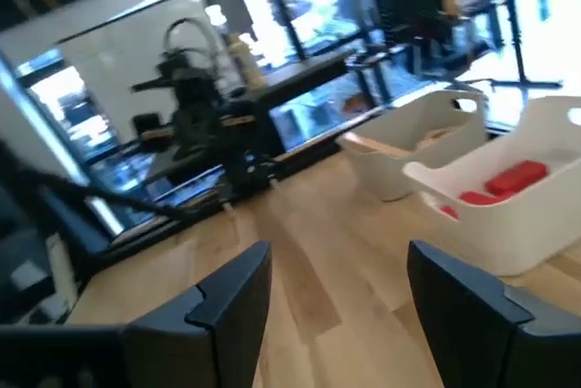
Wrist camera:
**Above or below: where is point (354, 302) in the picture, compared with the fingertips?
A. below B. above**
A.

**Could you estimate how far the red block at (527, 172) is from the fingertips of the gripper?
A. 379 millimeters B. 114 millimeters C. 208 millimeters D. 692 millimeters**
A.

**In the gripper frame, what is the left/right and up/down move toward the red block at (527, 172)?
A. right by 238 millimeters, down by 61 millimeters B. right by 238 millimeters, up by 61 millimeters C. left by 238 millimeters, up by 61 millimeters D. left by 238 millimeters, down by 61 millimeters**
A.

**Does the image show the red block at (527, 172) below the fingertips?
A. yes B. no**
B.

